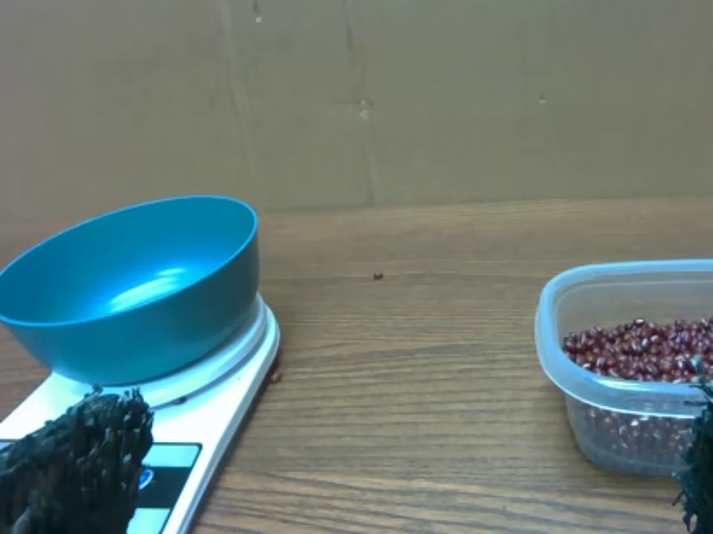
Tell me whether the white scale seen at 199,398 sits left of the fingers. -> yes
How far ahead of the fingertips, along the gripper's axis, is the white scale seen at 199,398? Answer in cm. -> approx. 19.8 cm
Looking at the image, is the blue bowl seen at 149,260 situated on the gripper's left or right? -> left
I need the approach-axis distance from the fingertips to the blue bowl seen at 149,260. Answer in cm. -> approx. 31.9 cm
